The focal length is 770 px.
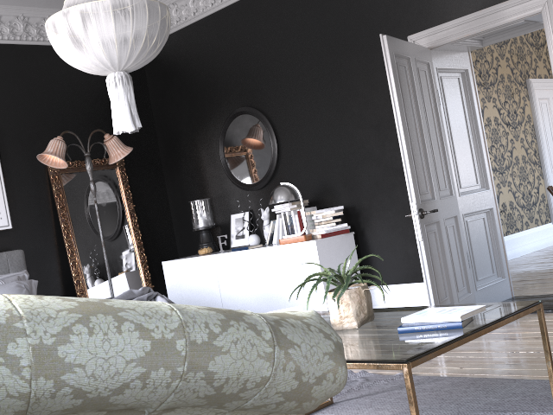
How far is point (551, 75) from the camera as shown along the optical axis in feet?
40.4

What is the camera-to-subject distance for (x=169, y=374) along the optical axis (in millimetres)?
1391

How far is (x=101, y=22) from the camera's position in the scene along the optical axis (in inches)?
178

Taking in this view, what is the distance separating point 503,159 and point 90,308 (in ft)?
33.4

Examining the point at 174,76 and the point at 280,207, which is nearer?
the point at 280,207

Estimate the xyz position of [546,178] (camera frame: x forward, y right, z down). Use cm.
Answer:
(1161, 409, -44)

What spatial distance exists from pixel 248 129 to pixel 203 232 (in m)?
1.33

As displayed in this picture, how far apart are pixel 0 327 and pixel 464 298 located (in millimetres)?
5571

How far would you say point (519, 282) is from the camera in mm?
8251

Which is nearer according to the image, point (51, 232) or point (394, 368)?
point (394, 368)

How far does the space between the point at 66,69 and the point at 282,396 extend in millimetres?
7847

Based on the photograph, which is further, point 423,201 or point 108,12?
point 423,201

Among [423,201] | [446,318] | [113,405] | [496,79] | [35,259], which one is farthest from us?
[496,79]

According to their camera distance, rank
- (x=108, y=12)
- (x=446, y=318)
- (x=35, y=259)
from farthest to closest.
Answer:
(x=35, y=259) > (x=108, y=12) > (x=446, y=318)

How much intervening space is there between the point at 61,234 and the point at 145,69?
95.2 inches

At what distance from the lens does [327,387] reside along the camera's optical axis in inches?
66.6

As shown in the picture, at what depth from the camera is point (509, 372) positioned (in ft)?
15.0

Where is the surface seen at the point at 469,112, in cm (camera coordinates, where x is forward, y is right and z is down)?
(715, 180, -88)

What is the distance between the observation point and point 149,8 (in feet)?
15.2

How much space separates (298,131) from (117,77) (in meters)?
3.33

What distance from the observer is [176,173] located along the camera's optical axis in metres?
9.40

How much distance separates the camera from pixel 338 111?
295 inches

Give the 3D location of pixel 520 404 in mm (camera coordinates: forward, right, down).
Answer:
(3881, 1240, 999)
